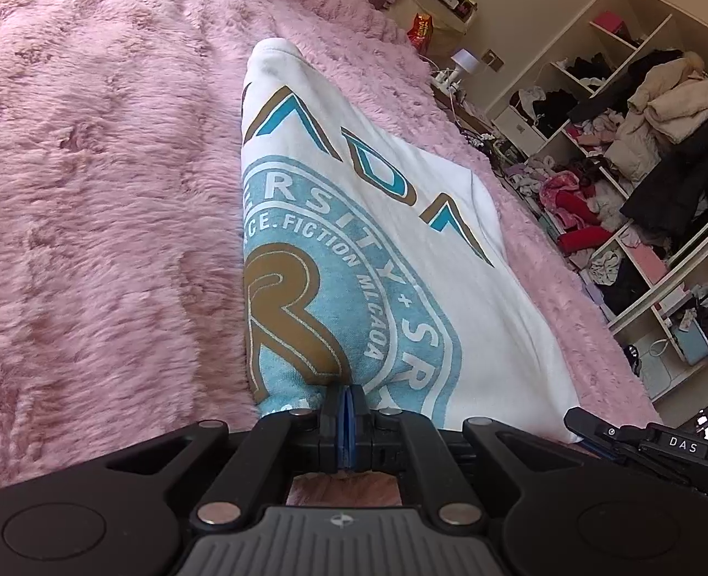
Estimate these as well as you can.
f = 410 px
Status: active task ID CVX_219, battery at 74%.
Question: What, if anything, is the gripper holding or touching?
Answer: The gripper is pinching the edge of a white piece of fabric with a printed design.

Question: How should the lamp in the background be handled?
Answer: Gently, keeping it upright and minding its cord

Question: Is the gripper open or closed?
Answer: Mostly closed

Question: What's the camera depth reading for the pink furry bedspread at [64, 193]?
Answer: ~14.8 centimetres

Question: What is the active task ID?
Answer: CVX_219

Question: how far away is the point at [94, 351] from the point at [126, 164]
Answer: ~11.4 centimetres

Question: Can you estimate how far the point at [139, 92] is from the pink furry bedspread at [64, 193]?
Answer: ~12.5 centimetres

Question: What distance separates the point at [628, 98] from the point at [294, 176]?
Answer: ~267.8 centimetres

